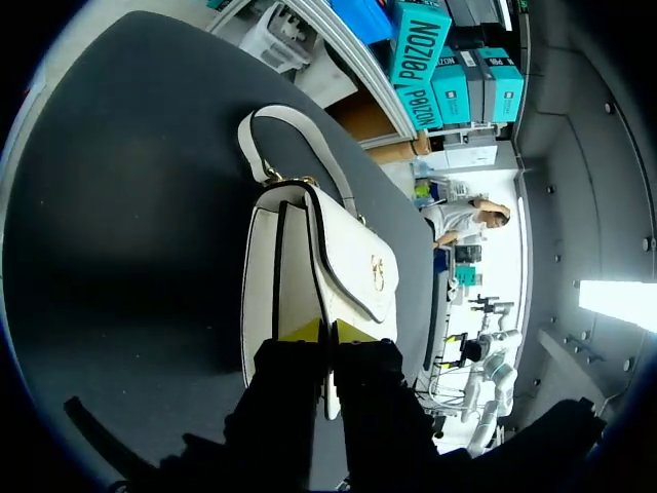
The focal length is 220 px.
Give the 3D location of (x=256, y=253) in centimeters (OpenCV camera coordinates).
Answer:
(-4.9, 0.6, 14.1)

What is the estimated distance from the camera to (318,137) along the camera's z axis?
217 millimetres

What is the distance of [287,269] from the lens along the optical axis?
0.410 ft

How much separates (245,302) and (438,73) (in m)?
0.958

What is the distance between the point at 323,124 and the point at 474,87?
807 mm

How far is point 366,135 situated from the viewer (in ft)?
3.732

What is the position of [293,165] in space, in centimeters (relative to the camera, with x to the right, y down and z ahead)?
(-3.4, -7.7, 20.2)

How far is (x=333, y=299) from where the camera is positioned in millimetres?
120

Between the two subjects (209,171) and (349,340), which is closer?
(349,340)

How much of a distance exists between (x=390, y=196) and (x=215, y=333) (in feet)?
1.351

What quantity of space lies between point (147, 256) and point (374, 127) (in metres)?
1.271

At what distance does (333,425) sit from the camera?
0.237 metres

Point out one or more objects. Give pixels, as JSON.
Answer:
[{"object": "bag", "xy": [308, 257]}]

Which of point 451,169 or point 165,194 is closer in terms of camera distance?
point 165,194

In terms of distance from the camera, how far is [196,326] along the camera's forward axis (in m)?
0.117

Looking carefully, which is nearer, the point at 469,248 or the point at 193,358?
the point at 193,358

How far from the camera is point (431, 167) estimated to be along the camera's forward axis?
438.9cm

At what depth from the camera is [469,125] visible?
9.057 ft
